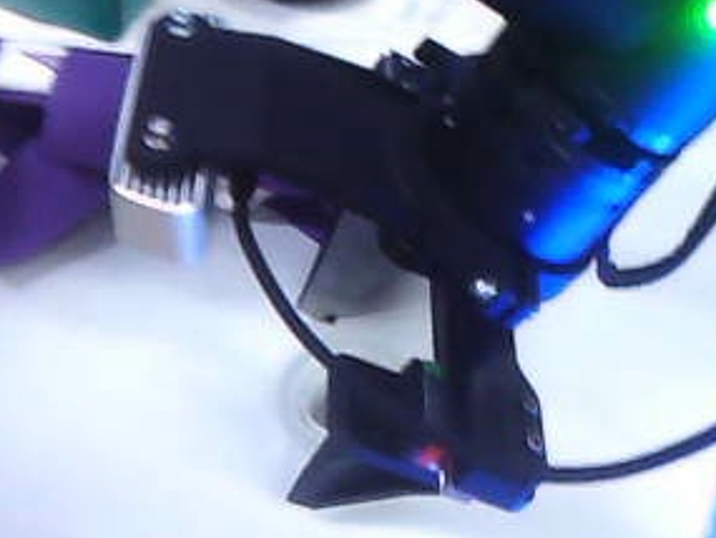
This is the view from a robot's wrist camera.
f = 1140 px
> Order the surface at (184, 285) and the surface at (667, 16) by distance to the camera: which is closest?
Looks like the surface at (667, 16).
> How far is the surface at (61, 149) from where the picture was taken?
40.6 cm, roughly.
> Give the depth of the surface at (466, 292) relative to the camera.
Somewhere near 29.9 cm.
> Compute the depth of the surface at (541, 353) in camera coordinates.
I'd say 39.2 cm.
